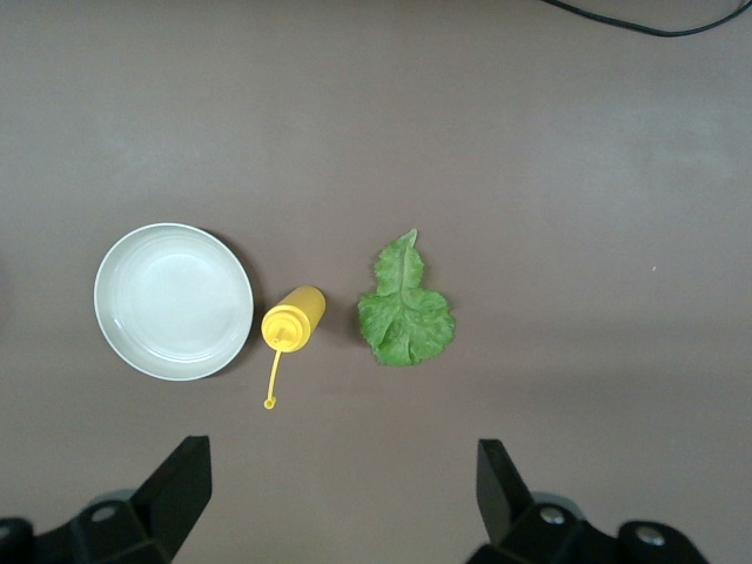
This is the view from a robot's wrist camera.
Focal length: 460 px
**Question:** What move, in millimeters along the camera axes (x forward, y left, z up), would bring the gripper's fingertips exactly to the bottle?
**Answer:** 265, 73, 20

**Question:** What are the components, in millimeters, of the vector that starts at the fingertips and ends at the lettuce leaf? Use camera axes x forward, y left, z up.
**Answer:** 396, -44, 33

